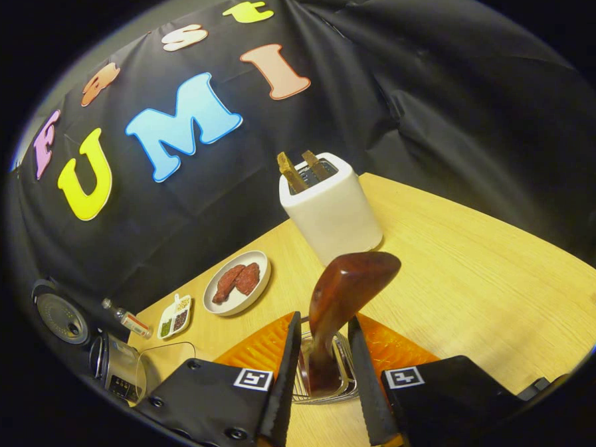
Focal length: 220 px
Checking: how far is the surface at (412, 139) from my camera right now? No need to be exact. Answer in a sentence. -> The surface at (412, 139) appears at a camera distance of 63 centimeters.
Does the surface at (393, 196) lie farther from the camera than the surface at (304, 207)? Write 1 for yes and 0 for no. -> 1
distance from camera to the surface at (281, 307)? No need to be exact. Answer in a sentence. -> From the viewpoint of this photo, the surface at (281, 307) is 35 centimeters away.
Tell me how far into the scene the surface at (381, 69) sits, measured from the camera. No need to be exact. Answer in a sentence. -> Along the camera's viewing axis, the surface at (381, 69) is 54 centimeters out.
Ranking the surface at (275, 152) and the surface at (370, 215) by distance from the camera, which comes out farther? Answer in a sentence. -> Of the surface at (275, 152) and the surface at (370, 215), the one sitting further away is the surface at (275, 152).
Give me the direct distance from the surface at (275, 152) to the surface at (381, 69). No need to be exact. Answer in a sentence. -> A straight line from the surface at (275, 152) to the surface at (381, 69) would be 54 centimeters long.
